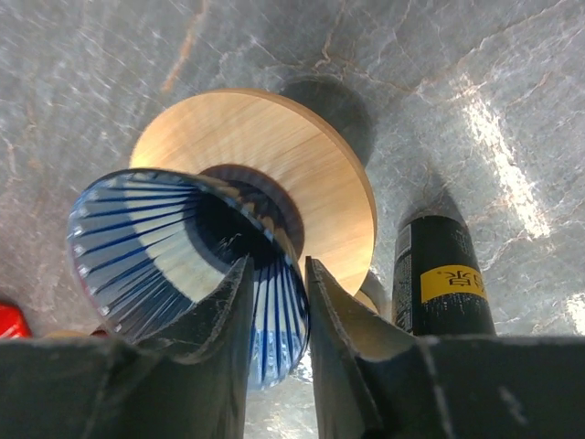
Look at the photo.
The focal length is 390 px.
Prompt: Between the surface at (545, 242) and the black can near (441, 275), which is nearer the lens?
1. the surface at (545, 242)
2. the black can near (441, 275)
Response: 2

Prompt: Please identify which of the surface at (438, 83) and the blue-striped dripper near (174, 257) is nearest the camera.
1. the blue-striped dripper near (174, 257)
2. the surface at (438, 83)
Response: 1

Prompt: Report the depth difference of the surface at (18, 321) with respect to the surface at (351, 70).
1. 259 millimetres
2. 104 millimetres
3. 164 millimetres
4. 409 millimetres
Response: 1

